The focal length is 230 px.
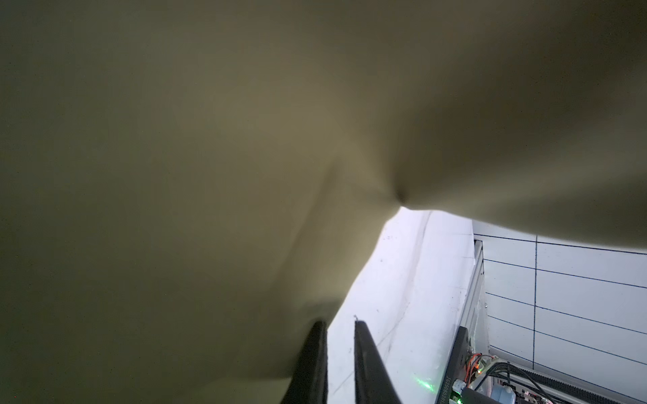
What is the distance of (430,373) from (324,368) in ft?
0.739

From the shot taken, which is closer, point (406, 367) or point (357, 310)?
point (357, 310)

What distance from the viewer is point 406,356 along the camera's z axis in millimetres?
188

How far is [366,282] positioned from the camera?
0.139 m

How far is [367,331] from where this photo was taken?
8.6cm

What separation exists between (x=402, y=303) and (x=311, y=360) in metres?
0.126

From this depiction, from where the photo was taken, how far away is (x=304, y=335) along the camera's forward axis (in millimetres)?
103

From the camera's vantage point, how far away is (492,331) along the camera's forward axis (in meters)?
0.523

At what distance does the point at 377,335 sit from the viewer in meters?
0.151

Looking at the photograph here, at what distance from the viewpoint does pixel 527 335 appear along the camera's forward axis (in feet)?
1.551

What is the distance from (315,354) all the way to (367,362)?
0.017 meters

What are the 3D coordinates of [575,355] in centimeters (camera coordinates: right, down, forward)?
(45.5, 27.1, 43.0)

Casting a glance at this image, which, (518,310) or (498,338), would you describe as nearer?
(518,310)

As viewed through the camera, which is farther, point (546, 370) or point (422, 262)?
point (546, 370)

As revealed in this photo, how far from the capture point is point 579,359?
42.8 cm

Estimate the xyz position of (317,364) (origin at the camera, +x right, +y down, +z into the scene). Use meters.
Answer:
(-0.006, 0.047, 0.070)

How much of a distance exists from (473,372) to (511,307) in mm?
258

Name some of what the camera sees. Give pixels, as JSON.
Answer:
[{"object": "olive skirt", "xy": [174, 140]}]
